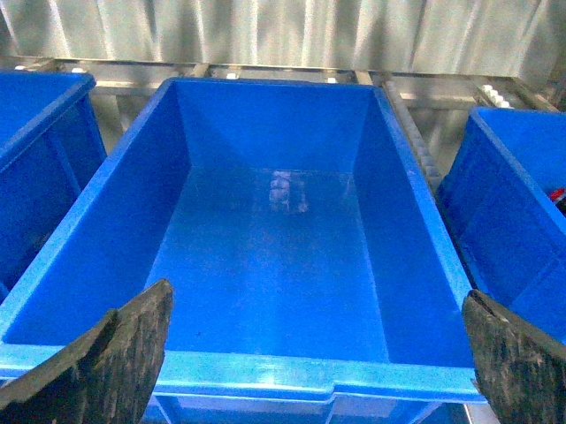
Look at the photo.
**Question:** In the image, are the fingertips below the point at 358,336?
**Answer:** no

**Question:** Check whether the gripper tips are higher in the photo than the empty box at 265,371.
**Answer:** yes

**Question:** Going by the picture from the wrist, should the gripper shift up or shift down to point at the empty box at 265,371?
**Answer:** down

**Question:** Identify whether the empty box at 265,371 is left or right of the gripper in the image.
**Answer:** left

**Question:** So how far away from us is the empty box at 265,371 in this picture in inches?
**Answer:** 8.3

